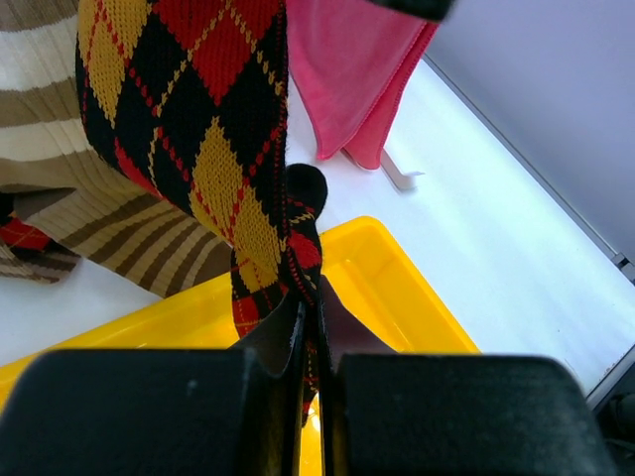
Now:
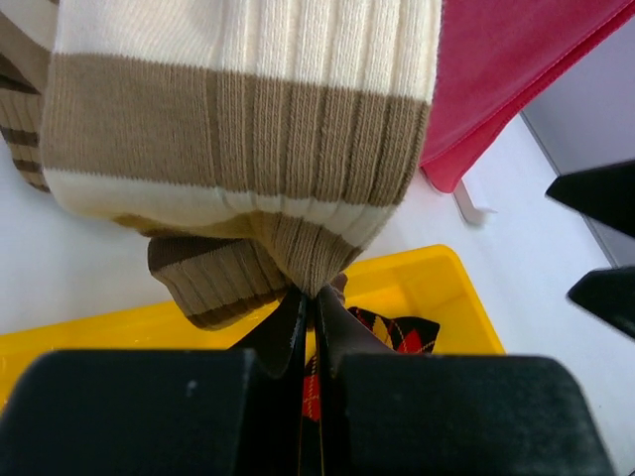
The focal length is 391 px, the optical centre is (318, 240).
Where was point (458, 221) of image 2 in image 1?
[392, 191]
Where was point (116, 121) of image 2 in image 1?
out of view
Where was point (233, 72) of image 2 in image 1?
out of view
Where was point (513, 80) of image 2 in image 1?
[396, 51]
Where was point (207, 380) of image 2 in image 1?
on the gripper
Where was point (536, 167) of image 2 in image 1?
[462, 123]
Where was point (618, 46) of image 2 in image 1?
out of view
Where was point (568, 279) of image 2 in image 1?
[509, 220]
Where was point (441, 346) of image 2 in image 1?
[389, 309]
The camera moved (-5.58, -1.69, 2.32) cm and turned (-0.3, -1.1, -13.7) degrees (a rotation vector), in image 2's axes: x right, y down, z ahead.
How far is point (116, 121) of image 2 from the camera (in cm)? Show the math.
Same point in image 1: out of view, so can't triangulate
Depth by eye ≈ 7.3 cm
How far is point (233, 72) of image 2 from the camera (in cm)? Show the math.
Same point in image 1: out of view, so can't triangulate
Depth by eye ≈ 6.9 cm
